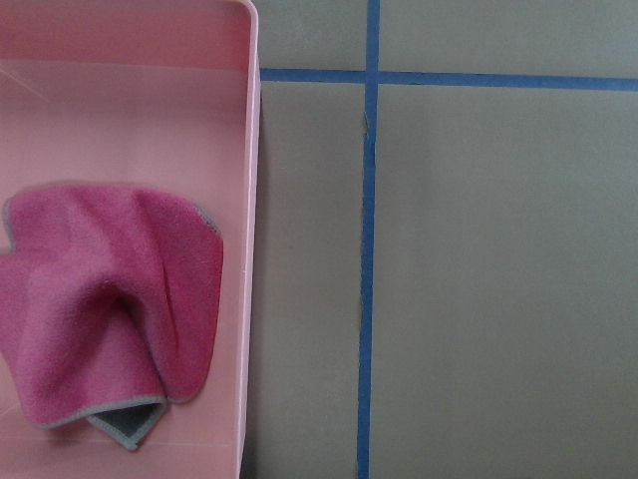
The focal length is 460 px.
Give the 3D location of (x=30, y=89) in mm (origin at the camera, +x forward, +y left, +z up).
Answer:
(365, 231, 118)

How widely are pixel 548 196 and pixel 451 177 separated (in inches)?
3.27

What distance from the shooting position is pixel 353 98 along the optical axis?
14.80 inches

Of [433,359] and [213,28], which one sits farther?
[433,359]

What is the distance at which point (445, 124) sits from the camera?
0.378m

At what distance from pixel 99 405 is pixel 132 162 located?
19.0 cm

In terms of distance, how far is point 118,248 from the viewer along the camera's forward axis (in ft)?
1.102

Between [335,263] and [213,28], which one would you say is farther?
[335,263]

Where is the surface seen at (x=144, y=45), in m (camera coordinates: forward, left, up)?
(0.336, 0.128, 0.140)

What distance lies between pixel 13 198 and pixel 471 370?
388 mm

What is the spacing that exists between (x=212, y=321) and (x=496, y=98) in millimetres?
296

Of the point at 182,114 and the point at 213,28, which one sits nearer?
the point at 213,28

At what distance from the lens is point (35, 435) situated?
37.5 centimetres

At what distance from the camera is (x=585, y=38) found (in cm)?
38.1

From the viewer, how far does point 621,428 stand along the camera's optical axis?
385 millimetres

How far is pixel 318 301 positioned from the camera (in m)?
0.378

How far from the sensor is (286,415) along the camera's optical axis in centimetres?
37.9

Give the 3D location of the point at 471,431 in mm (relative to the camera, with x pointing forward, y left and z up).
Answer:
(382, -125, -160)

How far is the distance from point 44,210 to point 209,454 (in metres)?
0.231

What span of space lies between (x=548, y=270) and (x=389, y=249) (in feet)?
0.440

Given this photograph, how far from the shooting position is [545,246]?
0.382 m
